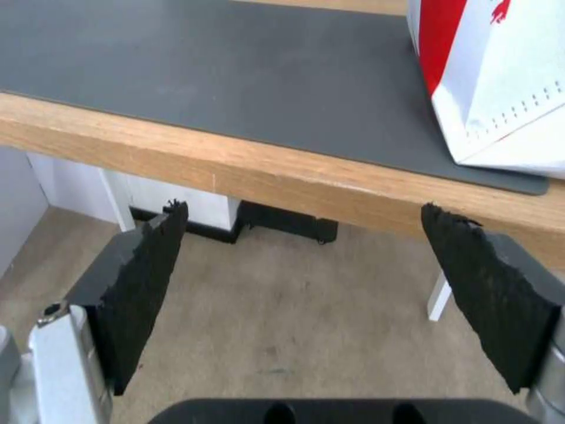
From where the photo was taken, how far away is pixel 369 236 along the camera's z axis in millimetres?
1311

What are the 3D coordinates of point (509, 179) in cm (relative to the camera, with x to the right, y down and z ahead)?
(14.6, -1.8, 18.5)

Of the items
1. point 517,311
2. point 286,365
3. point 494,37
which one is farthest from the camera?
point 286,365

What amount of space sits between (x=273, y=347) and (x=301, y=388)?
14.0 centimetres

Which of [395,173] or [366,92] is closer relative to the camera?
[395,173]

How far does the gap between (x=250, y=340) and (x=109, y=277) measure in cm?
98.5

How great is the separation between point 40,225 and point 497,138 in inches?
66.77

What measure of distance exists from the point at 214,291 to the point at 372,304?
612mm

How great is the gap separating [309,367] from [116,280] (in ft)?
3.150

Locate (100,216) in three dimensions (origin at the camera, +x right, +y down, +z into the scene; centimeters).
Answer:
(-86.9, 0.0, 135.8)

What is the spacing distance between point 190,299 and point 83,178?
696mm

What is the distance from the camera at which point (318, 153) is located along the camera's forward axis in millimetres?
210

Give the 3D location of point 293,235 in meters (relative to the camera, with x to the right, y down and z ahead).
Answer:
(0.046, 0.066, 1.317)

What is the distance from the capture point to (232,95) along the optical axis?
0.898 feet

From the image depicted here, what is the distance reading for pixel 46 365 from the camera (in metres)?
0.060

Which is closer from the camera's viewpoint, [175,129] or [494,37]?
[494,37]

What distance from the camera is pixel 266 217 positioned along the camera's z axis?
1.318m

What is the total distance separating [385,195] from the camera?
181 millimetres

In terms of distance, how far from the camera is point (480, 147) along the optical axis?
0.187 meters

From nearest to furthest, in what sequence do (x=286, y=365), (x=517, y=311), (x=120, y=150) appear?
(x=517, y=311), (x=120, y=150), (x=286, y=365)

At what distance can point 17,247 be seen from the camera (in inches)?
50.22

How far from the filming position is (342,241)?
1296 mm
